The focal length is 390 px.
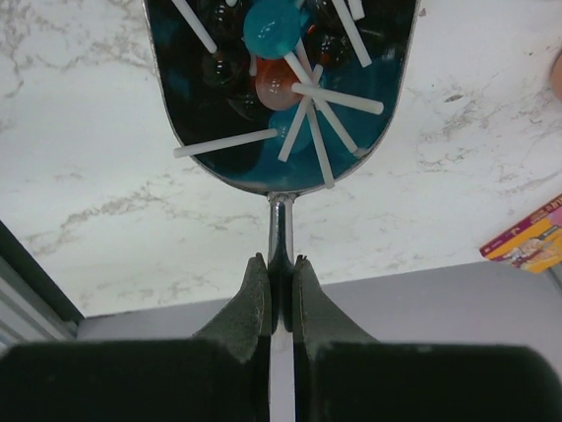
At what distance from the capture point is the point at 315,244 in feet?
1.372

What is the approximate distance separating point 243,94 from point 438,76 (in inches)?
8.34

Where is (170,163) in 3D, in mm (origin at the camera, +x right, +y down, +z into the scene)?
(-83, -36, 294)

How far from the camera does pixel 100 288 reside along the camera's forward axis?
414 millimetres

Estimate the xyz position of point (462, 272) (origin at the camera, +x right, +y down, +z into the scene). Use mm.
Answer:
(278, 94, 581)

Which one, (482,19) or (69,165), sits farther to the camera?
(69,165)

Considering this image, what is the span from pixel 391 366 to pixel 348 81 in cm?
9.6

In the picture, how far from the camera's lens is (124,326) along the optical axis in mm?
519

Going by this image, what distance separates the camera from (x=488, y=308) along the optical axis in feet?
1.807

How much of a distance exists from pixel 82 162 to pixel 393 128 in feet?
0.774

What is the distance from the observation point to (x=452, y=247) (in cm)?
48.0

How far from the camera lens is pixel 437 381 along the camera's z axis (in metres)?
0.032

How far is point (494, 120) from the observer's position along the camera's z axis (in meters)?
0.317

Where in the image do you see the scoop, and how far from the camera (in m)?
(281, 233), 0.126 m

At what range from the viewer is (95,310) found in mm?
448

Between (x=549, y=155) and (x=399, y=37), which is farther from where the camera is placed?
(x=549, y=155)

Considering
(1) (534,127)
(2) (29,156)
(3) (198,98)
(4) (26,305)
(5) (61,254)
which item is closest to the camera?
(3) (198,98)

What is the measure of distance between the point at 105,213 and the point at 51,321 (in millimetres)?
224
